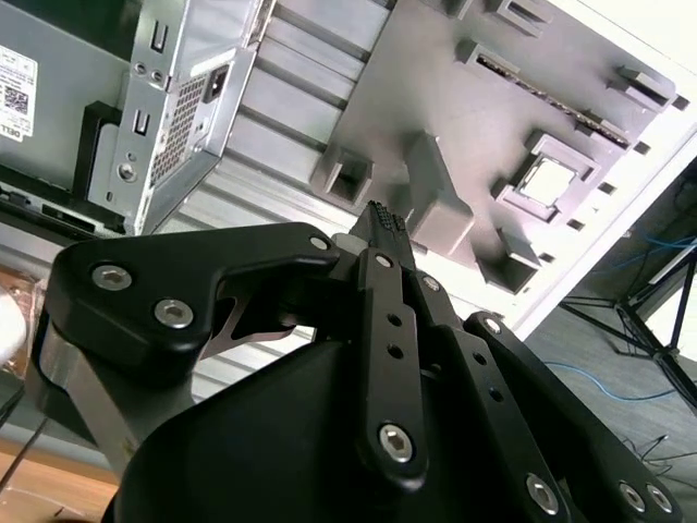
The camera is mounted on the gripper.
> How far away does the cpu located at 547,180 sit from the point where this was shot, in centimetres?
35.1 cm
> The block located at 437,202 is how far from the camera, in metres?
0.230 m
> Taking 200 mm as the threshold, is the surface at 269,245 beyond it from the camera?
nope
